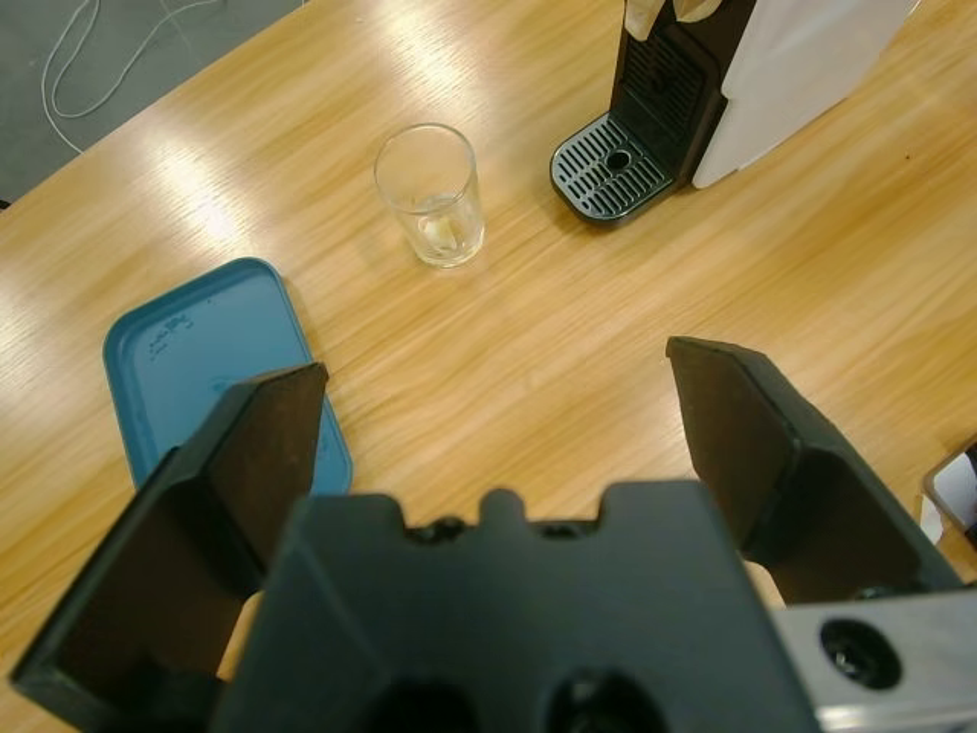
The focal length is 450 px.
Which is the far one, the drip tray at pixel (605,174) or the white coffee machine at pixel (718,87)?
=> drip tray
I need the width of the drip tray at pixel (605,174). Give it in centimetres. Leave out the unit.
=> 7.6
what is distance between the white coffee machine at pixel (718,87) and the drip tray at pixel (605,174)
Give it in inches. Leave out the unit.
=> 4.1
